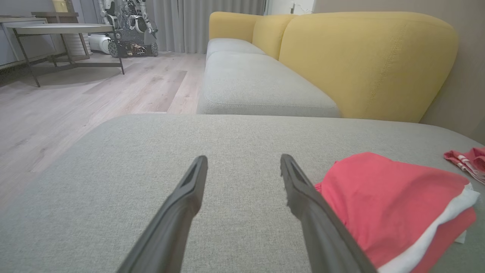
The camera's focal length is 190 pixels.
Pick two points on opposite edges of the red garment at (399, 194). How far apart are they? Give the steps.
Physical size ≈ 10.9 cm
Endpoints: (368, 152), (425, 229)
Size in the image = √((425 - 368)² + (229 - 152)²) = 96 px
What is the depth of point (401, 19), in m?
0.57
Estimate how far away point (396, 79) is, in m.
0.62
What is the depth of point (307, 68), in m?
1.08
